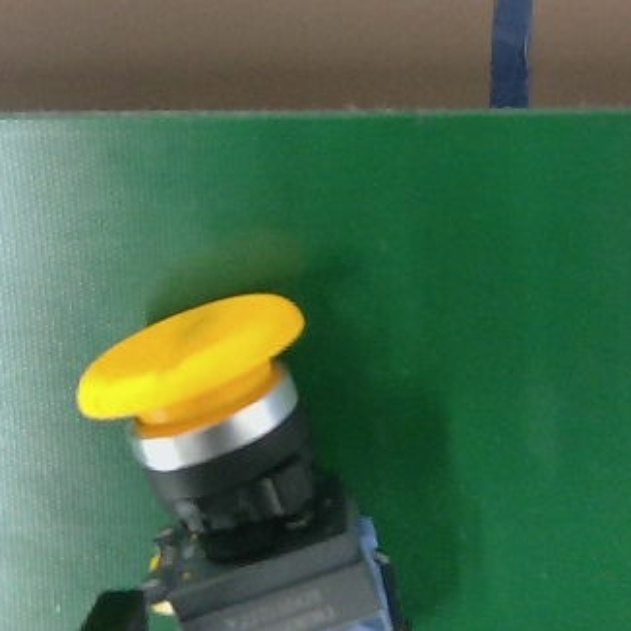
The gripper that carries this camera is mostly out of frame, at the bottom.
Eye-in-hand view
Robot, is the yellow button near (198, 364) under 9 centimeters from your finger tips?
yes
